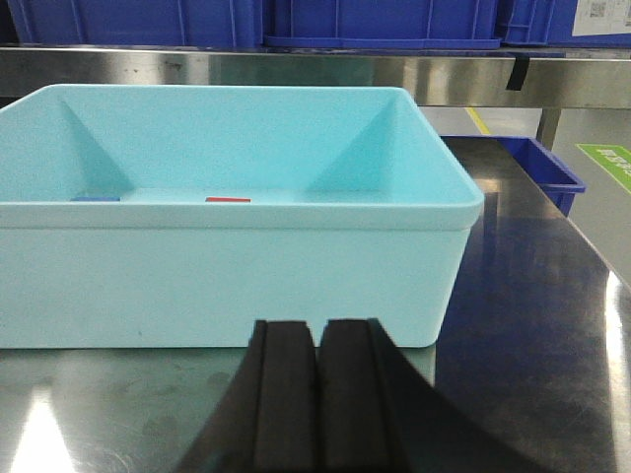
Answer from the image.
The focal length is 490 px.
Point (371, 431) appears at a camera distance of 7.9 centimetres.
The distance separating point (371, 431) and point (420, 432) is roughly 0.8 centimetres.
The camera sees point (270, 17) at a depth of 72.0 centimetres.
